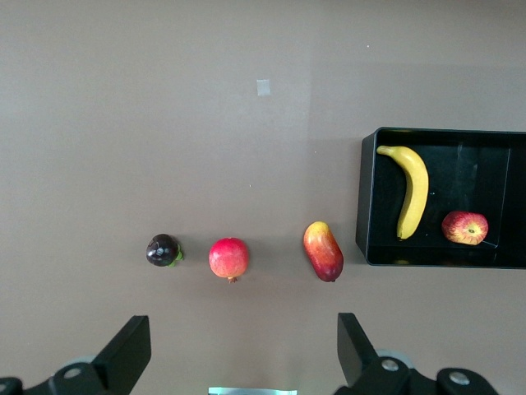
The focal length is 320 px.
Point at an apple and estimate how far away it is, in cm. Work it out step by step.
Location: (463, 226)
Endpoints: (462, 242), (467, 212)
Apparent size = √((467 − 462)² + (242 − 212)²) = 30 px
Physical size ≈ 5.9 cm
Distance = focal length × physical size ÷ apparent size = 320 × 5.9 ÷ 30 = 62.9 cm
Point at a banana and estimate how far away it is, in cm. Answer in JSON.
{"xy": [406, 158], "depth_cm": 60.2}
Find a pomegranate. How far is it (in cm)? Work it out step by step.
Location: (228, 253)
Endpoints: (219, 275), (238, 239)
Apparent size = √((238 − 219)² + (275 − 239)²) = 41 px
Physical size ≈ 7.7 cm
Distance = focal length × physical size ÷ apparent size = 320 × 7.7 ÷ 41 = 60.1 cm
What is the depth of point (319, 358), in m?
0.693
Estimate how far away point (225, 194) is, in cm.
64.3
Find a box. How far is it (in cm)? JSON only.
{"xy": [475, 166], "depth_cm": 64.0}
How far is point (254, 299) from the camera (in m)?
0.674
